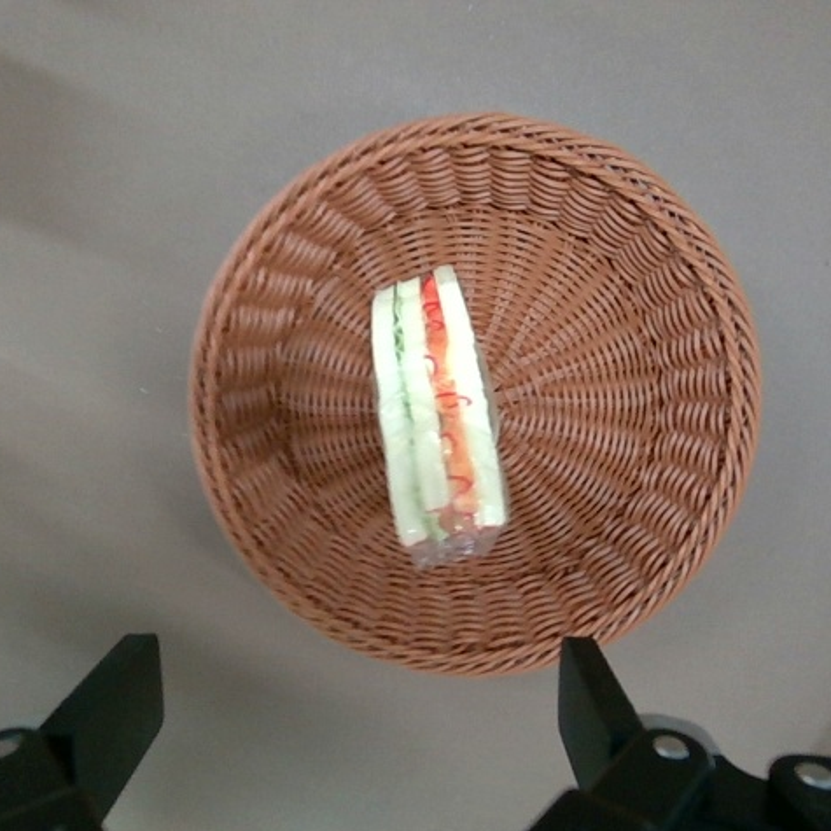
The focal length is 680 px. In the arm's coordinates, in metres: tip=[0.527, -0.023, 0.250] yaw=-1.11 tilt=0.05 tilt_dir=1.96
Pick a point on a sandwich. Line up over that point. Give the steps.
Sandwich: at (436, 406)
Spot straight below the gripper: (401, 503)
Error right in the image ≈ 0.016 m
Error up in the image ≈ 0.038 m
Image right, in the arm's axes = (cos(yaw), sin(yaw)) = (cos(-1.11), sin(-1.11)) = (0.445, -0.896)
Image up, in the arm's axes = (-sin(yaw), cos(yaw)) = (0.896, 0.445)
Move = error right × image right + error up × image up = 0.016 × (0.445, -0.896) + 0.038 × (0.896, 0.445) = (0.041, 0.003) m
Target = tip + move = (0.527, -0.023) + (0.041, 0.003) = (0.568, -0.020) m
Distance to move = √(0.041² + 0.003²) = 0.041 m
Lined up to begin with (within 0.02 m)? 0.041 ≥ 0.02, so no
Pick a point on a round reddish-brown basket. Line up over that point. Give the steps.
Round reddish-brown basket: at (620, 317)
Spot straight below the gripper: (401, 503)
Error right in the image ≈ 0.117 m
Error up in the image ≈ 0.077 m
Image right, in the arm's axes = (cos(yaw), sin(yaw)) = (cos(-1.11), sin(-1.11)) = (0.445, -0.896)
Image up, in the arm's axes = (-sin(yaw), cos(yaw)) = (0.896, 0.445)
Move = error right × image right + error up × image up = 0.117 × (0.445, -0.896) + 0.077 × (0.896, 0.445) = (0.121, -0.071) m
Target = tip + move = (0.527, -0.023) + (0.121, -0.071) = (0.648, -0.094) m
Distance to move = √(0.121² + (-0.071)²) = 0.140 m
Lined up to begin with (within 0.02 m)? 0.140 ≥ 0.02, so no
